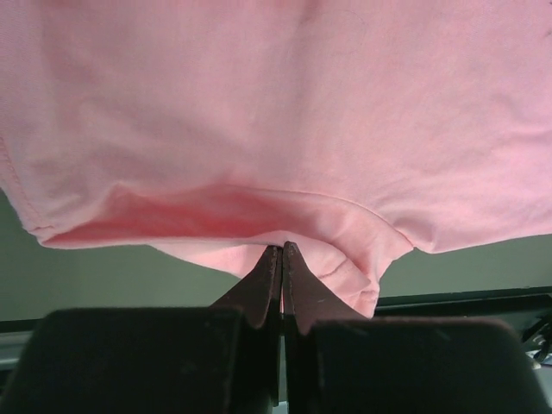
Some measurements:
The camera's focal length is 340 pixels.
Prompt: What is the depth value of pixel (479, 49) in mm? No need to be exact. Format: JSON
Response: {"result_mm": 151}

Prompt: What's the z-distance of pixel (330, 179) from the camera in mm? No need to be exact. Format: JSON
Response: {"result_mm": 177}

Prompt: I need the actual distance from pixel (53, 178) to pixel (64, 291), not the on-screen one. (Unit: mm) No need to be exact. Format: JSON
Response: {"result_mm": 82}

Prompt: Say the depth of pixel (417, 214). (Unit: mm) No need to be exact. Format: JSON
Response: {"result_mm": 212}

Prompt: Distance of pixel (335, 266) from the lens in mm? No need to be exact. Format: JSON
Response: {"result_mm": 211}

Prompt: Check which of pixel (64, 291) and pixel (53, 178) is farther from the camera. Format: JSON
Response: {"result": "pixel (64, 291)"}

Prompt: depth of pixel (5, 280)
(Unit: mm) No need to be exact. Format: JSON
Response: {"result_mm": 169}

